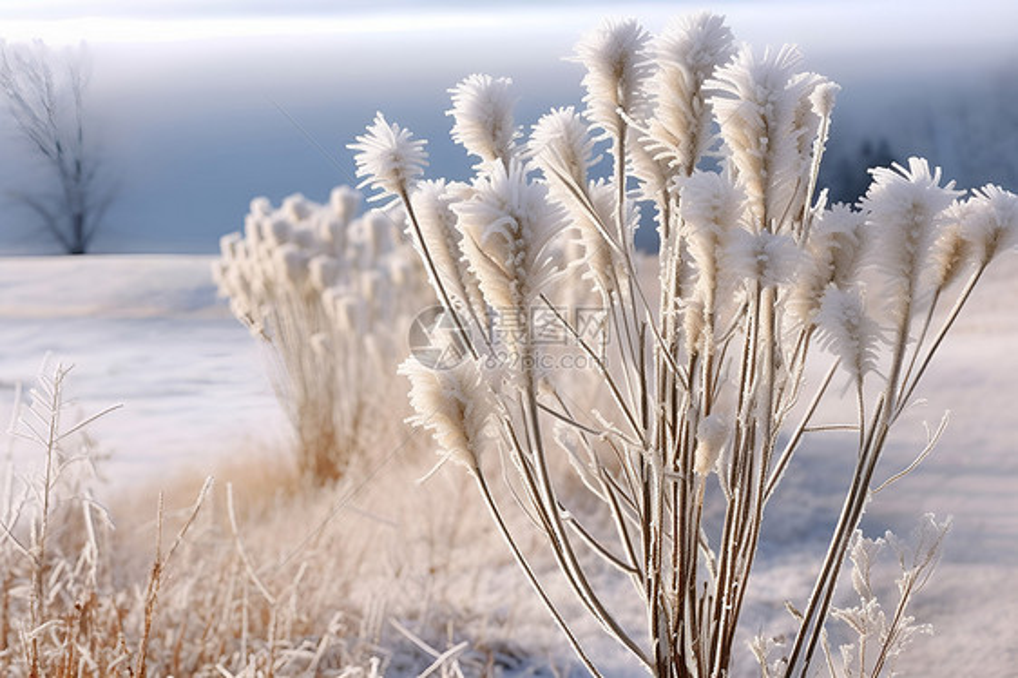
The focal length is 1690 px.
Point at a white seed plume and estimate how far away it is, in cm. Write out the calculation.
Pixel: (765, 125)
Endpoints: (750, 49), (772, 227)
Span in the image = sqrt((772 - 750)^2 + (227 - 49)^2) = 179 px
True span: about 9.0 cm
Distance = focal length * true span / span in the image = 1690 * 9.0 / 179 = 85.0 cm
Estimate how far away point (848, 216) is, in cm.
91.1
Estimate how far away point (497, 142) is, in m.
0.94
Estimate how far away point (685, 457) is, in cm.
91.2
